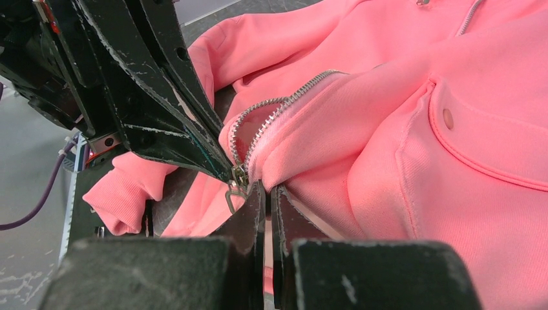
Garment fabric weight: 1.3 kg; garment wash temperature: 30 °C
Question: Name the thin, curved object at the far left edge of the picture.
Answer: It is a purple cable.

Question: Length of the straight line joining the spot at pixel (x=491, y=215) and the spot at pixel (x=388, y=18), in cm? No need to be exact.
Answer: 29 centimeters

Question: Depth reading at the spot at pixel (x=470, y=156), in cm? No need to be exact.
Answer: 22 centimeters

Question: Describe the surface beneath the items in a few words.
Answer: A plain grey surface.

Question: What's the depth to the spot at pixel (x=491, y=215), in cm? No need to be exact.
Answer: 20 centimeters

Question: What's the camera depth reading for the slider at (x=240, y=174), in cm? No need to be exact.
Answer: 15 centimeters

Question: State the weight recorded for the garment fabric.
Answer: 1.3 kg

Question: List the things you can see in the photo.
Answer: A pink garment with metal zippers, black robotic gripper parts, a purple cable and a grey surface.

